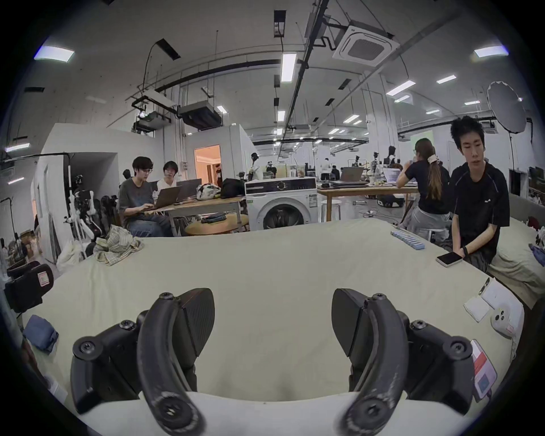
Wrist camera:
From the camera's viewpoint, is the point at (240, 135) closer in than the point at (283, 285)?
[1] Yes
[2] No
[2] No
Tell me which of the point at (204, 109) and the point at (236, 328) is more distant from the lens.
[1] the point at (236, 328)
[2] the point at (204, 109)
[2] the point at (204, 109)
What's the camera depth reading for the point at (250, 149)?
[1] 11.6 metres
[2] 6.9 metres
[2] 6.9 metres
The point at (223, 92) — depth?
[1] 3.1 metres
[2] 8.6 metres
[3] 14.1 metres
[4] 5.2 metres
[4] 5.2 metres
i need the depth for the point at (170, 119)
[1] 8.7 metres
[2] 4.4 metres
[2] 4.4 metres
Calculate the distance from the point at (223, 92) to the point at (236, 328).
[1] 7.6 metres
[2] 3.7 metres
[1] 7.6 metres
